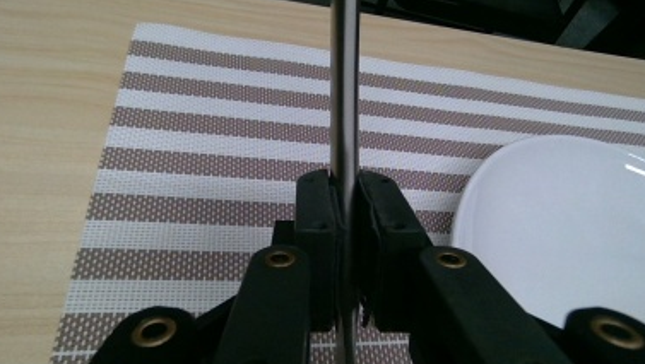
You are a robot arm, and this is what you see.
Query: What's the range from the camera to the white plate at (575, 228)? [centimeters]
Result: 18.5cm
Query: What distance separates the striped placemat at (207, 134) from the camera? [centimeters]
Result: 16.9cm
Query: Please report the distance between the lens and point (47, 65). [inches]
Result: 6.6in
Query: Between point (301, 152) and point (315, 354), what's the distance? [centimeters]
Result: 8.9cm
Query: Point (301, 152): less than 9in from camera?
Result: Yes
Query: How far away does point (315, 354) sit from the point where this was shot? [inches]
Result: 4.8in
